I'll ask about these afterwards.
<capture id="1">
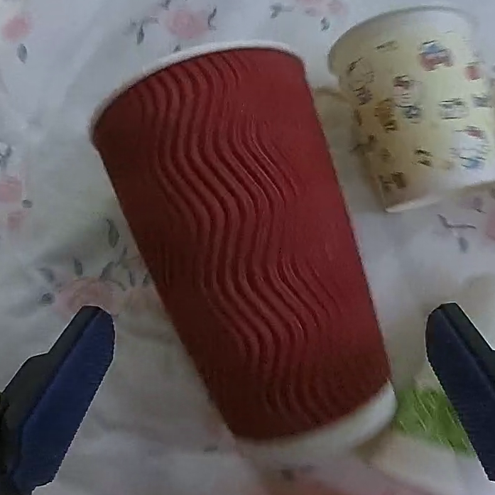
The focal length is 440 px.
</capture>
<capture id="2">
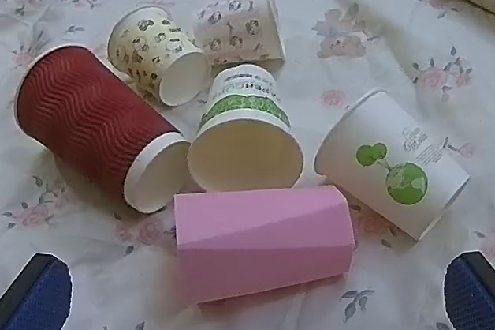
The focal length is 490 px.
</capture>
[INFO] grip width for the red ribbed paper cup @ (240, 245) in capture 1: 7 centimetres
